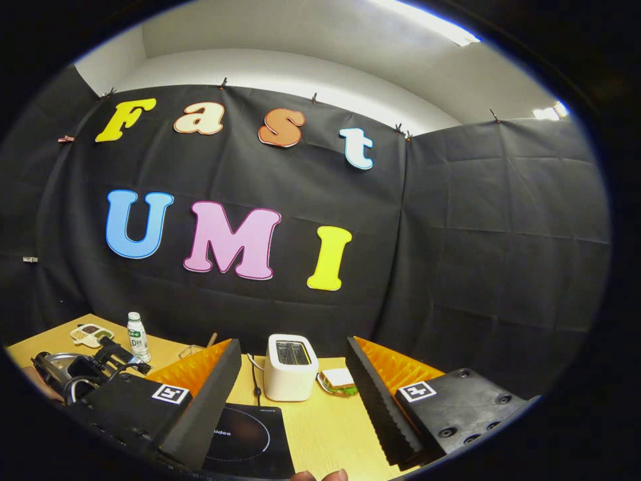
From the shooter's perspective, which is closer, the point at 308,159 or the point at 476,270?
the point at 476,270

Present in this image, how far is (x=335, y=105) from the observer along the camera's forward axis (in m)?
1.198

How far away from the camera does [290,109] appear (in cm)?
99.1

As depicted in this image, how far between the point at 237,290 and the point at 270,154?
2.359 feet

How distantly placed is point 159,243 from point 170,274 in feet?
0.515

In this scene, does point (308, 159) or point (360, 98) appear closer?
point (308, 159)

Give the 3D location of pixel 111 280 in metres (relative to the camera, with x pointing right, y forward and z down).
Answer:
(-0.869, 0.564, 0.187)

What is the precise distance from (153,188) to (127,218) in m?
0.182

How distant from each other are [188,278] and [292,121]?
3.342ft

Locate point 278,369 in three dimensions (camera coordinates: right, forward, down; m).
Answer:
(-0.084, 0.397, 0.330)

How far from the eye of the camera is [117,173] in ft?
1.896

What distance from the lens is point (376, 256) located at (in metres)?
1.052

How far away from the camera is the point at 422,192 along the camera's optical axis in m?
1.089

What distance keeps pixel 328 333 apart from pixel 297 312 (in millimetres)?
202

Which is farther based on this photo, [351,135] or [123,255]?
[351,135]

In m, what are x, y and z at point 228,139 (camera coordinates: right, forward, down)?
(-0.408, 0.830, -0.541)

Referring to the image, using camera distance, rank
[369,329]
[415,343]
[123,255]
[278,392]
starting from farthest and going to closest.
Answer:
[369,329] > [415,343] > [123,255] > [278,392]

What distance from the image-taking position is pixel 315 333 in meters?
0.903

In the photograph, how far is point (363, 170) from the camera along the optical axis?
1101 millimetres

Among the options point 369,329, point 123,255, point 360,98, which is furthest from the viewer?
point 360,98

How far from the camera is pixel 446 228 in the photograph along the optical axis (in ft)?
3.000

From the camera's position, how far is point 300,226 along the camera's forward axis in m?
0.935

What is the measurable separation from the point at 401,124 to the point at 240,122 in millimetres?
1279
